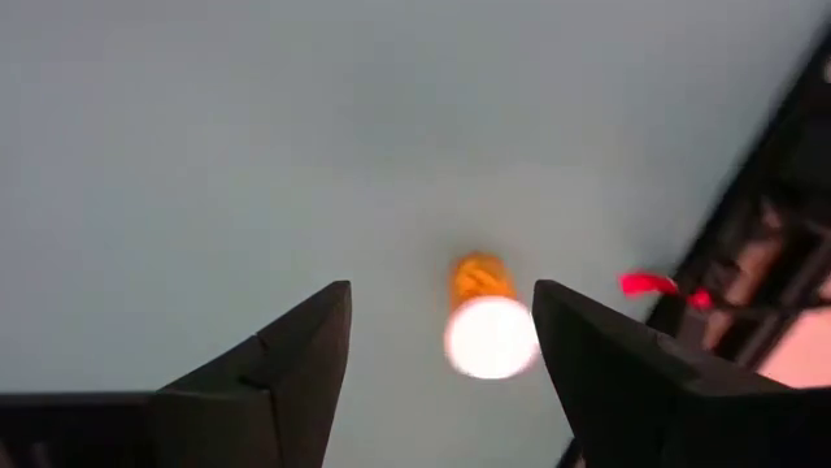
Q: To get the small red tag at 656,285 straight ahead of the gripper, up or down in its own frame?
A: It's down.
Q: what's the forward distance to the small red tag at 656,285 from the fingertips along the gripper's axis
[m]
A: It's 0.133 m.
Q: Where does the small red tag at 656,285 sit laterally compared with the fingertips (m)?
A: Probably 0.136 m right.
